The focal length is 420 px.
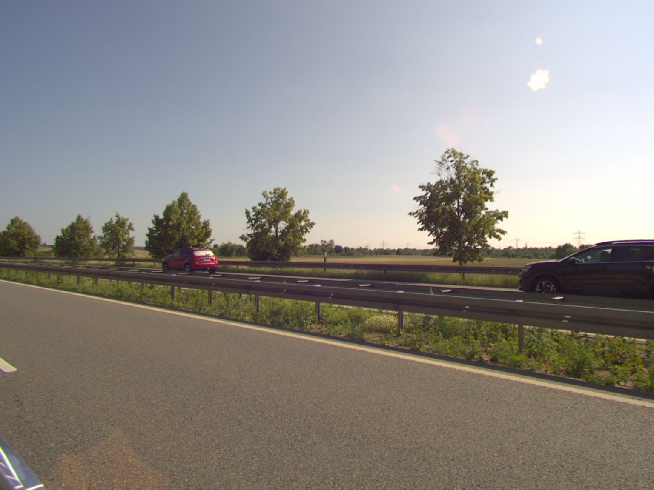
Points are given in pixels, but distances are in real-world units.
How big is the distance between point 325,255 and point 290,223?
385 inches

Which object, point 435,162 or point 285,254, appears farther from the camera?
point 285,254

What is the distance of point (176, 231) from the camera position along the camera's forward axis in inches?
1618

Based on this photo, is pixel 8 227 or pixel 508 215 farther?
pixel 8 227

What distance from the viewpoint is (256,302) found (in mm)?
11574

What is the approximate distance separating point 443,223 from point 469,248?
180 centimetres

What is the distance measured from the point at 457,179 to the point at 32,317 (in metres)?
19.1

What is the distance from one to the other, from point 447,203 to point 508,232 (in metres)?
3.22

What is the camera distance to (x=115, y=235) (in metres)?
52.3

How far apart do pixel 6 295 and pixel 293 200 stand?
20773mm

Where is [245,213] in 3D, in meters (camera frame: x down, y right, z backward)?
(-2.32, -6.12, -31.99)

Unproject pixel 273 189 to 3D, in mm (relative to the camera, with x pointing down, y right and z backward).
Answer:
(-4211, -4109, -33056)

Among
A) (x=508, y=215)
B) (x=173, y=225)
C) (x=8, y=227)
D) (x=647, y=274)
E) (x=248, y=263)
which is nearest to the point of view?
(x=647, y=274)

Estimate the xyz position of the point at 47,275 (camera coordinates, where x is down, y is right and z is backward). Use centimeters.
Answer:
(143, -1340, -2078)

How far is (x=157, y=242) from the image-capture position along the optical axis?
4188cm

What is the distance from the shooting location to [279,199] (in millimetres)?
33502

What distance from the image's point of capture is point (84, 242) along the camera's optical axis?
64278 mm

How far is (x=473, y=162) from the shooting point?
74.5 feet

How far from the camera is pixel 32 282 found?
797 inches

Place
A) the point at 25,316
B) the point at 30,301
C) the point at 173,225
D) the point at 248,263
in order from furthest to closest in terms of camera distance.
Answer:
the point at 173,225, the point at 248,263, the point at 30,301, the point at 25,316

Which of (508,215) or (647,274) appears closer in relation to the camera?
(647,274)

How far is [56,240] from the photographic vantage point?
61799mm

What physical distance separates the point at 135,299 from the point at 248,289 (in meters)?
4.92
